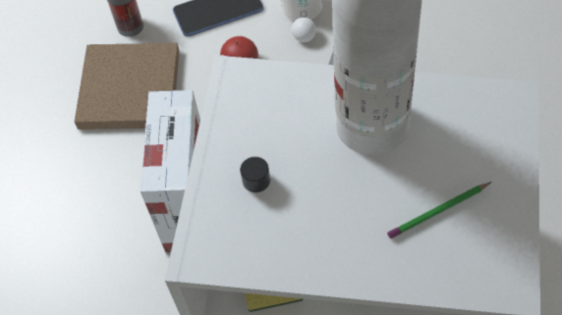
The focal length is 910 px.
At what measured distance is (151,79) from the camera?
5.051 feet

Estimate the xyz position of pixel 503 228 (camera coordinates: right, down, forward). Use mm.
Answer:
(246, 79, 1002)

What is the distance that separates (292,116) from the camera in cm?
109.4

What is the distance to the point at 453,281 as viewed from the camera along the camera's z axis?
0.975 metres

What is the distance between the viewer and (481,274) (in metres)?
0.976

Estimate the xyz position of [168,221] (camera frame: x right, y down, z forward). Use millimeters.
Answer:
(-158, 90, 1304)

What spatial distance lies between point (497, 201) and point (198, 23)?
768 millimetres

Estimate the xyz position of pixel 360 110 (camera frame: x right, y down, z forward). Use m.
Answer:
(0.085, -0.051, 0.984)

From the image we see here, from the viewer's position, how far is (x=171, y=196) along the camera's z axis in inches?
48.84

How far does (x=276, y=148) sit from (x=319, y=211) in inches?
3.83

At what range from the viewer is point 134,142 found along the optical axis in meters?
1.508

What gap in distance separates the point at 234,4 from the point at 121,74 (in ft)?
0.794

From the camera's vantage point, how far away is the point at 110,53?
1.573 m

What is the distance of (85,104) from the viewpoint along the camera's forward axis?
1.523 metres

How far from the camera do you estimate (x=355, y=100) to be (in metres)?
0.972
